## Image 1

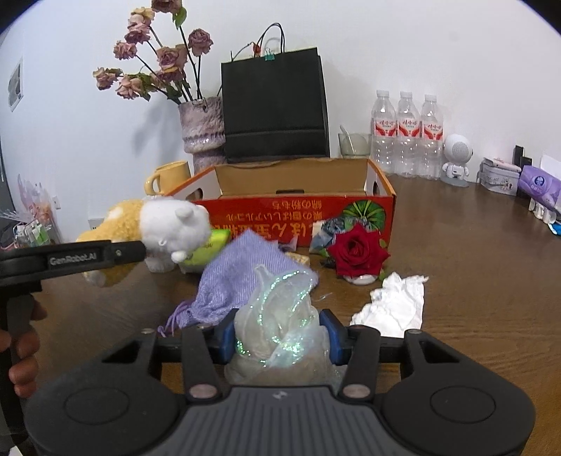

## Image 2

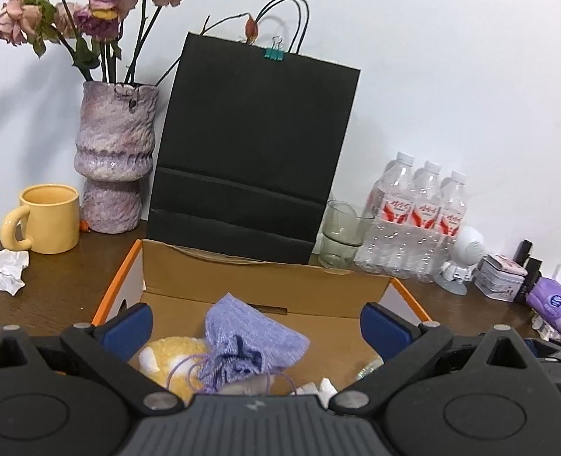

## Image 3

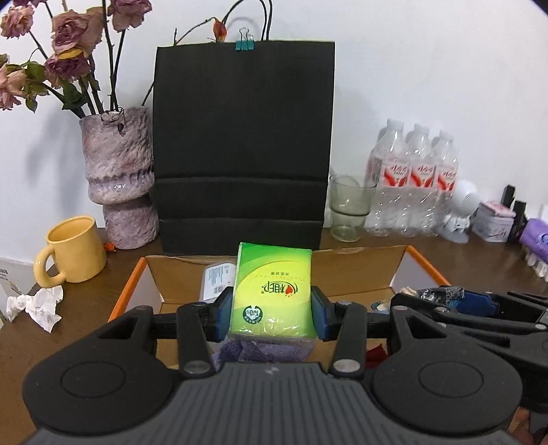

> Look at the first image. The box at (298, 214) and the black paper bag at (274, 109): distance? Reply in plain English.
About 37.7cm.
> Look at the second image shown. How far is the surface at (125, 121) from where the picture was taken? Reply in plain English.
Estimated at 40.9cm.
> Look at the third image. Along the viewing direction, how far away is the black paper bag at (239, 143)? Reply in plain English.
I'd say 33.2cm.
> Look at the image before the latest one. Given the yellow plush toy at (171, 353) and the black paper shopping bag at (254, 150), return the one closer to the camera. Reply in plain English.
The yellow plush toy, by the look of it.
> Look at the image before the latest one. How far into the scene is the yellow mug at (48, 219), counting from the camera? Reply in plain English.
Its depth is about 35.7cm.
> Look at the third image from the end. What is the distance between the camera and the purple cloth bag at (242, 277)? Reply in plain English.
Estimated at 22.7cm.
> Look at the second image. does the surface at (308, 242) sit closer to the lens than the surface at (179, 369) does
No
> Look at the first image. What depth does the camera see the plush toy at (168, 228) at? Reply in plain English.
Approximately 20.6cm.
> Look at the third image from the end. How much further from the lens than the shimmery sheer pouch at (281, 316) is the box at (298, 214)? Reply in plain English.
Approximately 18.6cm.
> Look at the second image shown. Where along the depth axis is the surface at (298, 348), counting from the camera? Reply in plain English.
28.5cm.
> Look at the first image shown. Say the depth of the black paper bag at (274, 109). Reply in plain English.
54.7cm.
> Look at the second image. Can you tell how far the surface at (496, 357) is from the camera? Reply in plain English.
7.8cm, roughly.
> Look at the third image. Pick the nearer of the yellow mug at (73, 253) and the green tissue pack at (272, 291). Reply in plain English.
The green tissue pack, it seems.
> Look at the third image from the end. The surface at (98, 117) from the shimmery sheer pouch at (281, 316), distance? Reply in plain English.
It comes to 119.4cm.
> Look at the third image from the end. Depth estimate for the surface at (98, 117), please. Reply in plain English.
Roughly 79.2cm.
